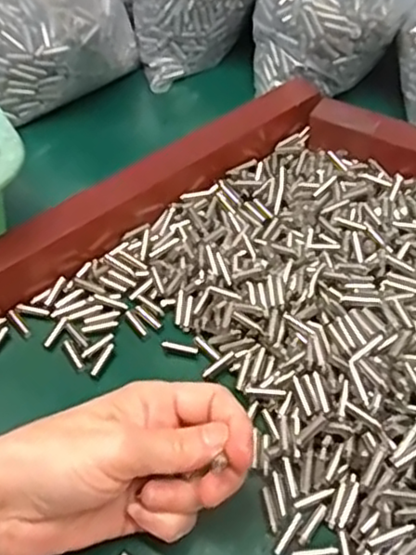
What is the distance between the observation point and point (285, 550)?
0.31 m

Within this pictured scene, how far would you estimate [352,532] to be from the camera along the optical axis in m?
0.31

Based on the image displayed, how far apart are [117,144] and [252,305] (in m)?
0.23

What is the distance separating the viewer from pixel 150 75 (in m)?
0.55

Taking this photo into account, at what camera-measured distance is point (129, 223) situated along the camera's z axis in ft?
1.43

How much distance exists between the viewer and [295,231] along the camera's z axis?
421 mm

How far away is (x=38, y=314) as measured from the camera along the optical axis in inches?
15.96

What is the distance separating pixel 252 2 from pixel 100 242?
24.5cm

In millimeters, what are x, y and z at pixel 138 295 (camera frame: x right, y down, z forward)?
(-42, 10, 408)

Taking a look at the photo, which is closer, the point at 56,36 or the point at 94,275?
the point at 94,275

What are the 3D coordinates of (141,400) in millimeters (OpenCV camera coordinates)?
(-30, 55, 311)

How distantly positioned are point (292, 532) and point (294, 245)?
0.17 metres

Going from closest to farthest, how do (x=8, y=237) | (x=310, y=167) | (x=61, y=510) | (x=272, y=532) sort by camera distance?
(x=61, y=510)
(x=272, y=532)
(x=8, y=237)
(x=310, y=167)

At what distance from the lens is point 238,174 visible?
0.46 metres

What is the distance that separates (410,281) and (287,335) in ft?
0.25

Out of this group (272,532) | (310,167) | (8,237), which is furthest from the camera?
(310,167)

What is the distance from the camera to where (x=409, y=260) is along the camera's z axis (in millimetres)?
373

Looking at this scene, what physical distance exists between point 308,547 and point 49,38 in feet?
1.24

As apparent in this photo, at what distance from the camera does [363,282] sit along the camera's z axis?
37.2 cm

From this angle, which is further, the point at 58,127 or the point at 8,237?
the point at 58,127

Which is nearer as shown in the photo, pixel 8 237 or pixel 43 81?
pixel 8 237

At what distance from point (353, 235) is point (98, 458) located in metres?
0.20

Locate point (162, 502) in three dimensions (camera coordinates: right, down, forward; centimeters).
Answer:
(-1.9, 9.6, 29.9)
